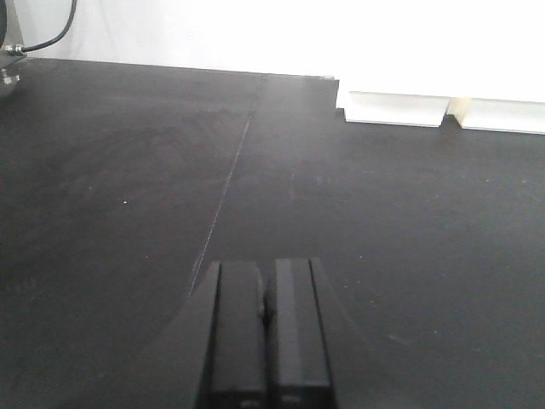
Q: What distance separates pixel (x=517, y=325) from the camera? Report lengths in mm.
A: Depth: 296 mm.
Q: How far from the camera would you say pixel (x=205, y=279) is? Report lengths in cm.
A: Looks like 10.2 cm.
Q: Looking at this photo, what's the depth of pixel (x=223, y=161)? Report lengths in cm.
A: Roughly 48.4 cm.
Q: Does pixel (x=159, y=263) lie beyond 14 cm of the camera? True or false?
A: true
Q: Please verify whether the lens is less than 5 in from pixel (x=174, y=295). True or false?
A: false
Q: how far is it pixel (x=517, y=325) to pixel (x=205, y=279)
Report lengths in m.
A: Around 0.284 m, point to point.
